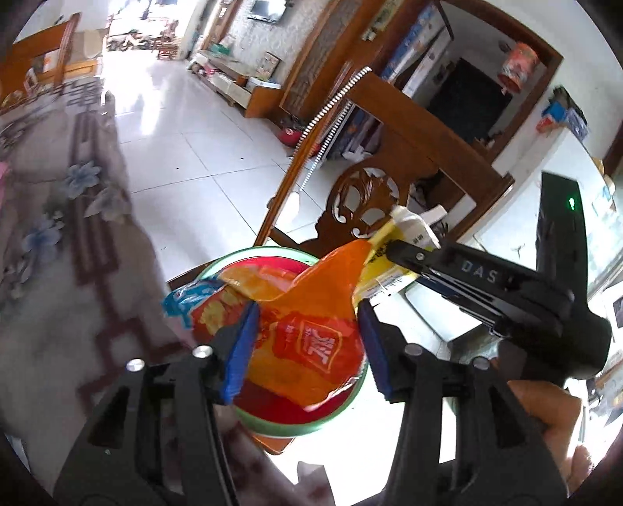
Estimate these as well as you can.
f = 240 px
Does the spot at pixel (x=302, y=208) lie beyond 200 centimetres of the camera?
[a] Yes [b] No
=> [b] No
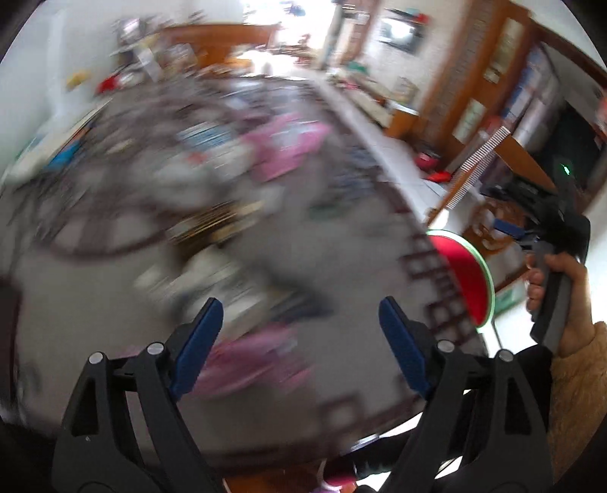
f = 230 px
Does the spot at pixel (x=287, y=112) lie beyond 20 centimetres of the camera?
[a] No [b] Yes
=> [b] Yes
